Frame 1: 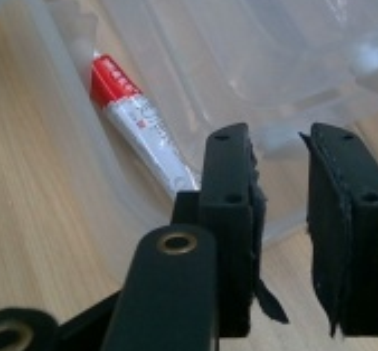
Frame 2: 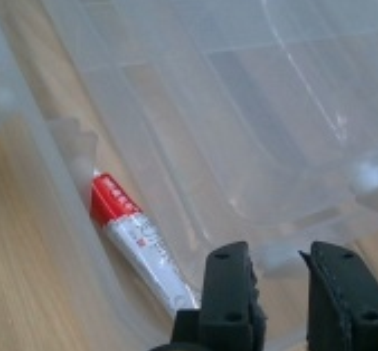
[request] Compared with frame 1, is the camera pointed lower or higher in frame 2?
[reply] higher
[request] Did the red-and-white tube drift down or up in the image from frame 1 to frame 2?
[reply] down
